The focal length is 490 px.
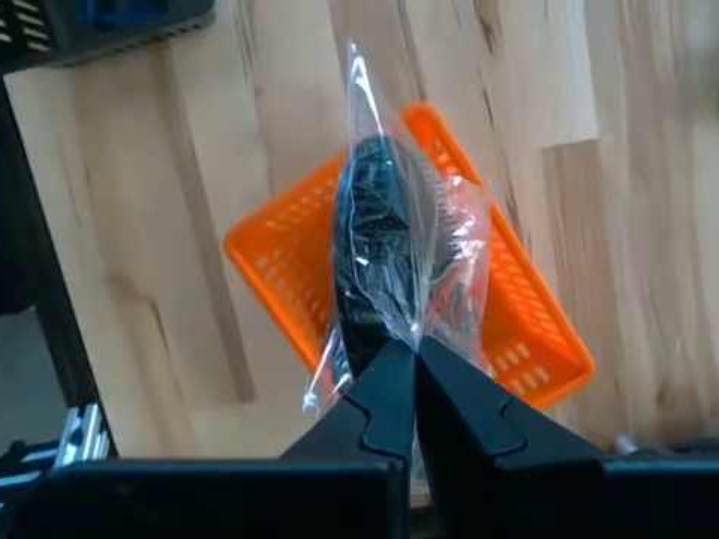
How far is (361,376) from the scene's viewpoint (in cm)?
8.2

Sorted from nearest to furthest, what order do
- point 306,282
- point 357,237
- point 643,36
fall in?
point 357,237
point 306,282
point 643,36

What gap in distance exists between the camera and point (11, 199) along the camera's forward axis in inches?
10.15

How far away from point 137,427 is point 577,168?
292 mm

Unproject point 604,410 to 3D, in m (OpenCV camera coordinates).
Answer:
(0.145, 0.084, 0.282)

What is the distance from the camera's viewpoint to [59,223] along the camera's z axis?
270mm

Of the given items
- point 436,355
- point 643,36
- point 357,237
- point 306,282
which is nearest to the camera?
point 436,355

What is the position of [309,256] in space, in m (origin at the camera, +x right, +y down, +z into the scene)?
(-0.023, -0.006, 0.223)

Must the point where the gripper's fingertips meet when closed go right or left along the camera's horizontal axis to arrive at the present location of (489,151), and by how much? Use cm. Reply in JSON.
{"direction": "right", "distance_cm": 5.7}

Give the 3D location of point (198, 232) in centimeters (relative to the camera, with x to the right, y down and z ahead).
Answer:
(-8.8, -2.0, 26.9)

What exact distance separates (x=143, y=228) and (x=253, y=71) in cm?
10.4

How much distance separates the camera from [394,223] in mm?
112

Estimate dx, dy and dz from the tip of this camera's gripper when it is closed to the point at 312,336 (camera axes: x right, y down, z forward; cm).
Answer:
(-3.4, 1.1, 10.3)

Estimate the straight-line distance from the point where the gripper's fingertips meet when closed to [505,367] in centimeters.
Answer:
13.1

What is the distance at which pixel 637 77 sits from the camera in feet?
0.84

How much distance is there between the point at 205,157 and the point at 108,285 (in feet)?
0.30

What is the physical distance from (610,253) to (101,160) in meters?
0.28

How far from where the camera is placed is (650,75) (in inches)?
10.03

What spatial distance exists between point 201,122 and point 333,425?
0.766 ft

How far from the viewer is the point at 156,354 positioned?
0.921 ft

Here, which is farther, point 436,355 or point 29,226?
point 29,226

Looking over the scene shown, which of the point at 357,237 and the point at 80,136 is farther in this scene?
the point at 80,136

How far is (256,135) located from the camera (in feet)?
0.86

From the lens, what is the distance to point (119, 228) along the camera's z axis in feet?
0.89

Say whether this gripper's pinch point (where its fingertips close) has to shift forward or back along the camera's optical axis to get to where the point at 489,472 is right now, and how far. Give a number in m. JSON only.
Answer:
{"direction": "back", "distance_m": 0.051}
